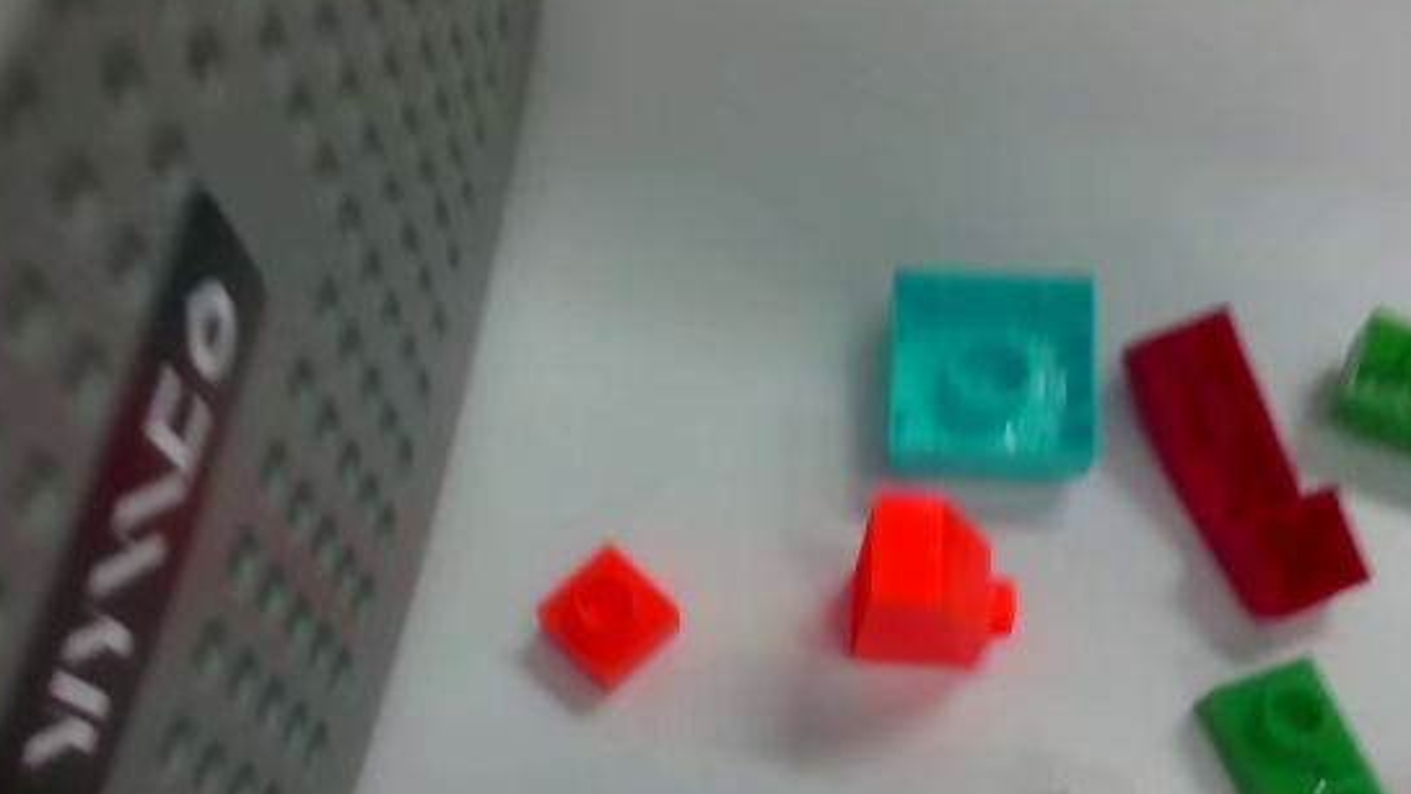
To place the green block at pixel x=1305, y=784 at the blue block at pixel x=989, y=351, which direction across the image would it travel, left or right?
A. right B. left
B.
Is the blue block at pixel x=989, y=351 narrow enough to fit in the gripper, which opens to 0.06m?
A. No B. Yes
B.
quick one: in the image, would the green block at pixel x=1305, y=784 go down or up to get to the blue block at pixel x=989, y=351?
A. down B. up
B.
